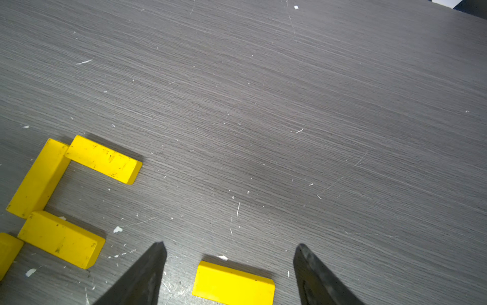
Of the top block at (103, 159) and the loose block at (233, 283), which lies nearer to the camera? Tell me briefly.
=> Closer: the loose block
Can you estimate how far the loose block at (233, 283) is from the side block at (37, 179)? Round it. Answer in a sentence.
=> I get 27 centimetres.
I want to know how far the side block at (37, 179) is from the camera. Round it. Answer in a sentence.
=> The side block at (37, 179) sits about 21 centimetres away.
